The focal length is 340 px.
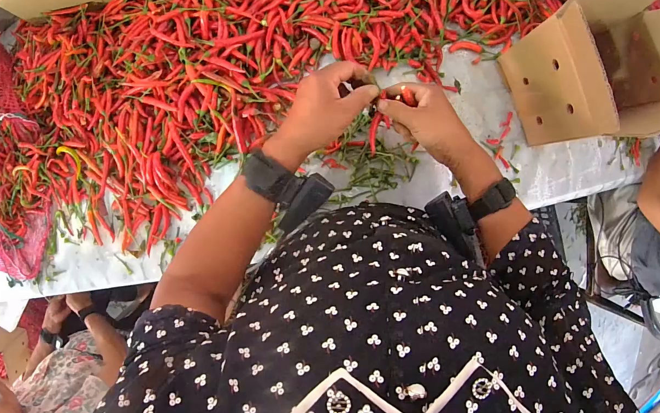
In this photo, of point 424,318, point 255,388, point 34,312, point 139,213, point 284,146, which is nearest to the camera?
point 255,388

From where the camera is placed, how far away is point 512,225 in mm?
311

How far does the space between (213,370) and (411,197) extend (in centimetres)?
36.6

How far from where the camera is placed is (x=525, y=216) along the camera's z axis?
31.3 centimetres

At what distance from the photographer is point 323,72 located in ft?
1.078

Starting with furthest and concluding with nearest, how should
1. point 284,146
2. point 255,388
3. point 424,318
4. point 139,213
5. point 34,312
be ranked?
point 34,312
point 139,213
point 284,146
point 424,318
point 255,388

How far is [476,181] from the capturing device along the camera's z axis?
0.333m

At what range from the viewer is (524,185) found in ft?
1.582

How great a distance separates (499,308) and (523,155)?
1.211ft

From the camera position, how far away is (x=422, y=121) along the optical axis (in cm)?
34.7

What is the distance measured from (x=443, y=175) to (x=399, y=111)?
0.152m

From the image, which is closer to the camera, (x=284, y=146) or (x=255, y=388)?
(x=255, y=388)

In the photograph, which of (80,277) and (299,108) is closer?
(299,108)

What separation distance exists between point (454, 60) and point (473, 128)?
11.1cm

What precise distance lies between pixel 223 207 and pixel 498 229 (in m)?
0.284

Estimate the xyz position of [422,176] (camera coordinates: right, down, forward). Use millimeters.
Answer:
(132, -42, 466)

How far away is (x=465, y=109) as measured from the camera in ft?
1.552

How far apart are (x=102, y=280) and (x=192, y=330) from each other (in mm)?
377

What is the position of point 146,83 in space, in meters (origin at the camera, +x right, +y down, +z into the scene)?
(-0.267, -0.187, 0.422)

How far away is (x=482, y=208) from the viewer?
0.332m

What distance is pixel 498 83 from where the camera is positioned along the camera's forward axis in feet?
1.568

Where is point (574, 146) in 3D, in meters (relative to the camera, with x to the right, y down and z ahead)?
(0.444, -0.109, 0.480)
